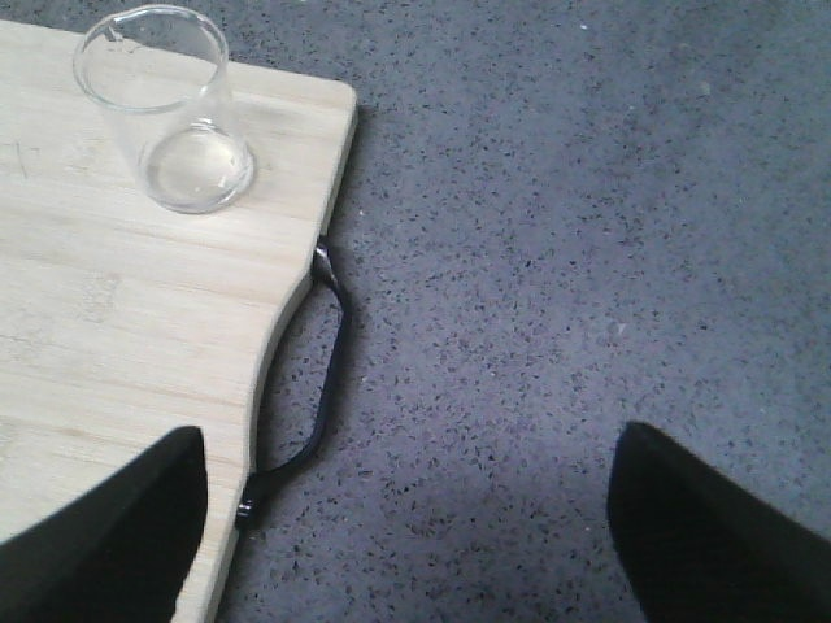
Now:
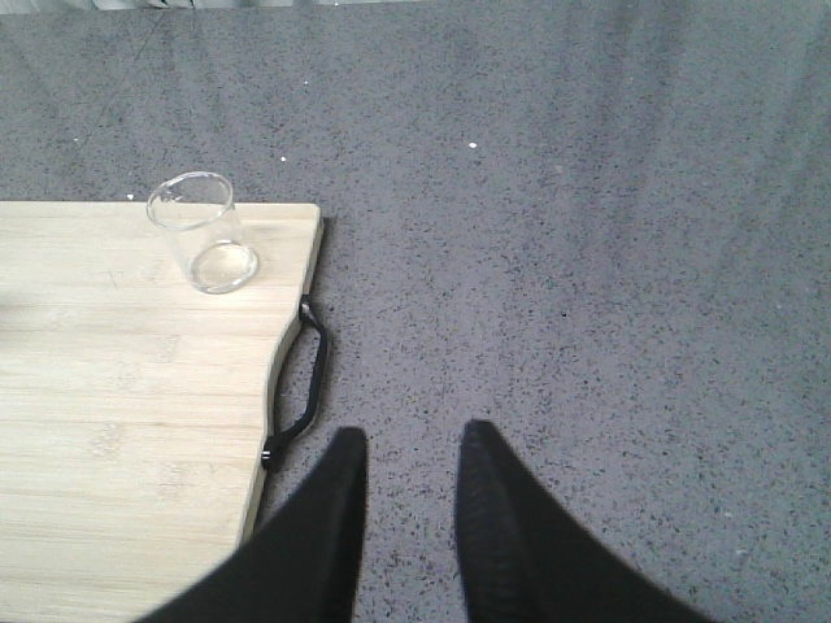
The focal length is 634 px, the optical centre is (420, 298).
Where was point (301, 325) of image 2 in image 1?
[312, 282]
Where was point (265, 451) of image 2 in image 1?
[243, 503]
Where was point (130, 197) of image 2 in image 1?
[64, 21]
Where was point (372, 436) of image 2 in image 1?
[406, 487]
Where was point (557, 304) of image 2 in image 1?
[695, 307]
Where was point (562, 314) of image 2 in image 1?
[701, 326]
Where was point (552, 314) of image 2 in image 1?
[686, 323]
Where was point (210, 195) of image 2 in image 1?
[190, 45]
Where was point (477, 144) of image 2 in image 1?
[590, 27]
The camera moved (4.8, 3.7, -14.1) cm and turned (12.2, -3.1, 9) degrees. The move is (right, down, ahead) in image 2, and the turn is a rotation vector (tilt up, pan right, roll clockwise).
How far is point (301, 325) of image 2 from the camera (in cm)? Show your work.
In image 1: (312, 282)
Lens distortion: small
With the camera's turn undone = (312, 282) rotated by (-12.2, 3.1, -9) degrees = (355, 432)
Parallax in y = 432 - 325 = 107 px
Pixels from centre = 432 - 298 = 134 px
Depth = (focal length * move down - pixels from centre * move ahead) / parallax = (634 * 3.7 - 134 * (-14.1)) / 107 = (2345.8 - (-1889.4)) / 107 = 4235.2 / 107 = 39.6 cm
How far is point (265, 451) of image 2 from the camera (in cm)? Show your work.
In image 1: (243, 503)
Lens distortion: small
With the camera's turn undone = (243, 503) rotated by (-12.2, 3.1, -9) degrees = (311, 687)
Parallax in y = 687 - 451 = 236 px
Pixels from centre = 687 - 298 = 389 px
Depth = (focal length * move down - pixels from centre * move ahead) / parallax = (634 * 3.7 - 389 * (-14.1)) / 236 = (2345.8 - (-5484.9)) / 236 = 7830.7 / 236 = 33.2 cm
